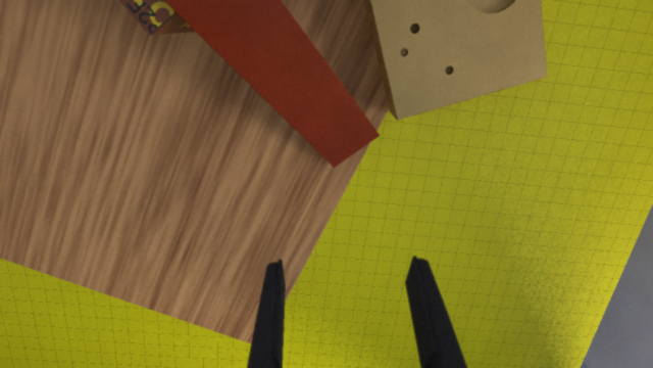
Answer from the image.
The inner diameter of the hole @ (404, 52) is 0.5 cm.
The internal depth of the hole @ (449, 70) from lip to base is 0.6 cm.
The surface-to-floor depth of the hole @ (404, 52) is 0.5 cm.
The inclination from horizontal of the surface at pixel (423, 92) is 0°.
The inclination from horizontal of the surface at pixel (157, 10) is 0°.
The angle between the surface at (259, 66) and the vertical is 58°.
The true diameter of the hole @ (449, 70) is 0.5 cm.
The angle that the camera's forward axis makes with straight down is 22°.
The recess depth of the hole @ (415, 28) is 1.0 cm.
